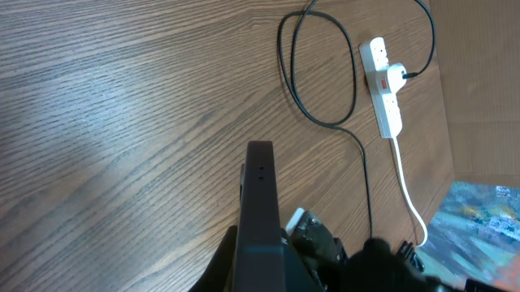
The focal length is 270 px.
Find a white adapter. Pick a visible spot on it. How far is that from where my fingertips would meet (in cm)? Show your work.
Where the fingertips would meet: pixel (258, 239), depth ≈ 9.5 cm
White adapter: pixel (385, 79), depth ≈ 49.6 cm
Forward = object depth - fingertip depth = 49.6 - 9.5 = 40.1 cm
Right of the fingertips ≈ 23.6 cm
Down from the fingertips ≈ -16.0 cm
Total distance = √(forward² + right² + down²) = √(40.1² + 23.6² + (-16.0)²) = 49.2 cm
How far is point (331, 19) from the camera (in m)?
0.462
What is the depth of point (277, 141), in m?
0.387
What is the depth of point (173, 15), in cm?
29.0
